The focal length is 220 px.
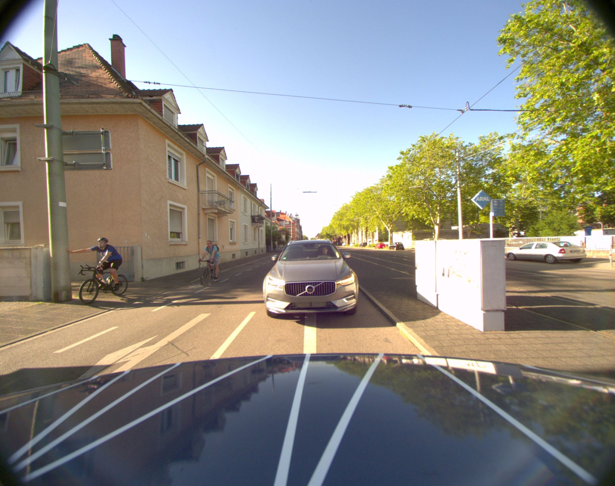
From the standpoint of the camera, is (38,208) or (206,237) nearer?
(38,208)

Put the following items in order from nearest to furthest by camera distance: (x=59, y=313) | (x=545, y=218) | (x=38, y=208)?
(x=59, y=313) < (x=38, y=208) < (x=545, y=218)

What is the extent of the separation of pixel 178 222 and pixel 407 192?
28.0 metres

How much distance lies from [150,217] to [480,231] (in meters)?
49.5

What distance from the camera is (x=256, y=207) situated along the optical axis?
29.1 m

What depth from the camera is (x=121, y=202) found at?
30.2ft

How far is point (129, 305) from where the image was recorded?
6465 mm

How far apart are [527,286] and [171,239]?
15.6 meters

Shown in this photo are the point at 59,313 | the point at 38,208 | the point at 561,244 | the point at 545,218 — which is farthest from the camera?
the point at 545,218

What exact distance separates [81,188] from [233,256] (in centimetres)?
1233

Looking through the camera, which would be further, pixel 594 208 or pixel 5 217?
pixel 594 208

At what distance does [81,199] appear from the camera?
918cm

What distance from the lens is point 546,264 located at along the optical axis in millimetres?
14221

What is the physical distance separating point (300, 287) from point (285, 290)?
0.27 metres

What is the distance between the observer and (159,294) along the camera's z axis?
25.9 ft

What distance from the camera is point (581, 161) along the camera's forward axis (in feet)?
38.0

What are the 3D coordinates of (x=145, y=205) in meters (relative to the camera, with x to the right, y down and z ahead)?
(-7.24, -1.79, 9.59)

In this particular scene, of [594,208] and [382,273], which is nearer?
[382,273]

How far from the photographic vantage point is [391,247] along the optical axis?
4201 cm

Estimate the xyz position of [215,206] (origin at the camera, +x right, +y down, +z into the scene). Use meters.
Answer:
(-7.21, -3.04, 16.71)

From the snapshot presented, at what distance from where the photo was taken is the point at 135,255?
29.5ft

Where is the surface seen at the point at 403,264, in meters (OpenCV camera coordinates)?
(6.26, 1.22, 14.21)

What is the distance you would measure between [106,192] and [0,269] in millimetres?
4456
